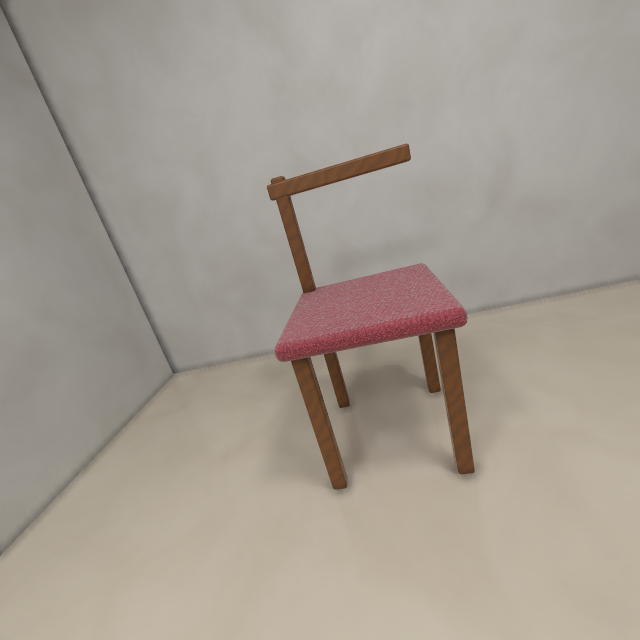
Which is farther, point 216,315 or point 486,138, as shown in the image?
point 216,315

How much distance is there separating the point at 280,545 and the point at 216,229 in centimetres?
151.5

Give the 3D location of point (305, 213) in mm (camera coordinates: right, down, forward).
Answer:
(-76, -555, 1765)

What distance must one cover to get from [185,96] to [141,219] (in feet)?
2.175

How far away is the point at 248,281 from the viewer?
193.2 centimetres

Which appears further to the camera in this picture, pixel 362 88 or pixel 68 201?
pixel 68 201

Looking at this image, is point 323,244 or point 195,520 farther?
point 323,244

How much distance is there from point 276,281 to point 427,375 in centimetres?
100.7

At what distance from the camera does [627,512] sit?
0.740m

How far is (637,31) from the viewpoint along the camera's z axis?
4.522 feet

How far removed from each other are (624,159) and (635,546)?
1.649 metres

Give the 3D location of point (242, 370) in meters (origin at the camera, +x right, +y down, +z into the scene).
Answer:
(-0.452, 0.294, 1.974)

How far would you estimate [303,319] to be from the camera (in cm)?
95.2

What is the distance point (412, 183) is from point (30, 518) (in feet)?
6.863

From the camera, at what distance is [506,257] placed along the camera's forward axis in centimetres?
174.8

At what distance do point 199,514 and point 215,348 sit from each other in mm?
1176

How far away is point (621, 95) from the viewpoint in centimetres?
145.9

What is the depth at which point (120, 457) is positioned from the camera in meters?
1.468

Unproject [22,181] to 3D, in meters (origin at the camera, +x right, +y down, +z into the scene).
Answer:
(-1.286, -0.599, 1.464)

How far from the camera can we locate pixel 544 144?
155.1cm

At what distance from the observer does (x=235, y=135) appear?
1.663 m

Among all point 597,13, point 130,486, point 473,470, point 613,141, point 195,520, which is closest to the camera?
point 473,470

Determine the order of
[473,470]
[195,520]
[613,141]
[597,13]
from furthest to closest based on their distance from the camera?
[613,141]
[597,13]
[195,520]
[473,470]
